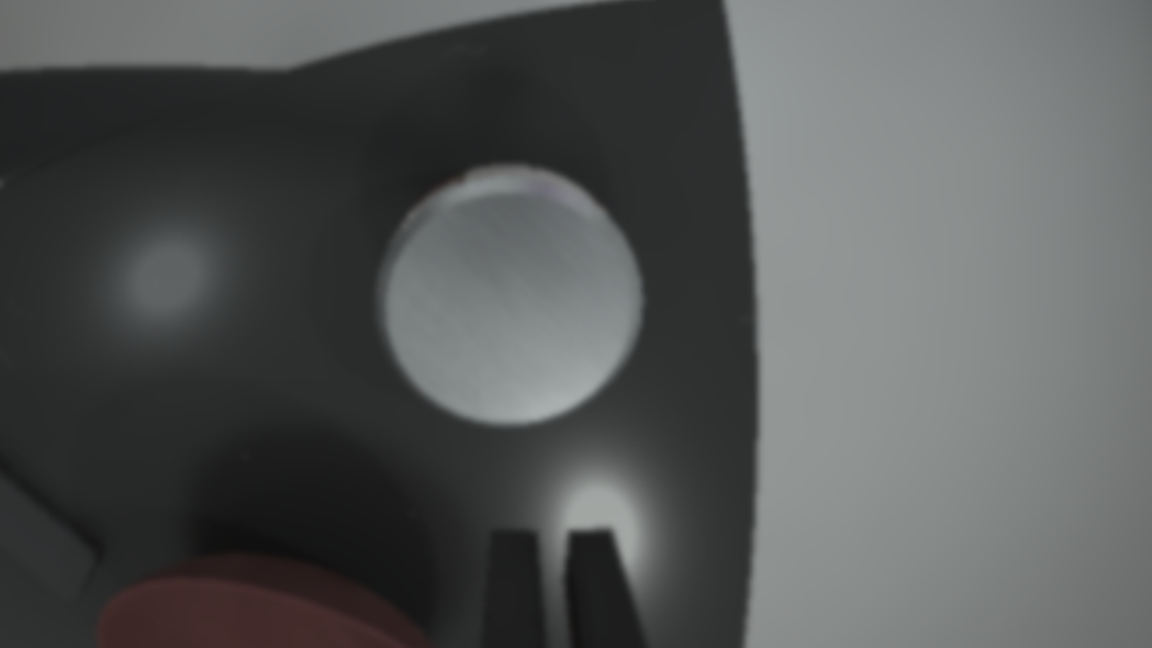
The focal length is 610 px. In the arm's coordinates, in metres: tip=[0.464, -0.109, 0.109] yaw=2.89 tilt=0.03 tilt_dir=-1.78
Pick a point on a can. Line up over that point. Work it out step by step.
Can: pixel (509, 299)
Spot straight below the gripper: (528, 348)
Gap right in the picture ≈ -0.006 m
Gap up in the picture ≈ 0.016 m
Picture right, in the arm's axes = (cos(yaw), sin(yaw)) = (cos(2.89), sin(2.89)) = (-0.969, 0.249)
Picture up, in the arm's axes = (-sin(yaw), cos(yaw)) = (-0.249, -0.969)
Move = gap right × picture right + gap up × picture up = -0.006 × (-0.969, 0.249) + 0.016 × (-0.249, -0.969) = (0.002, -0.017) m
Target = tip + move = (0.464, -0.109) + (0.002, -0.017) = (0.466, -0.126) m
Length of the move = √(0.002² + (-0.017)²) = 0.017 m
Lined up to begin with (within 0.02 m)? 0.017 < 0.02, so yes
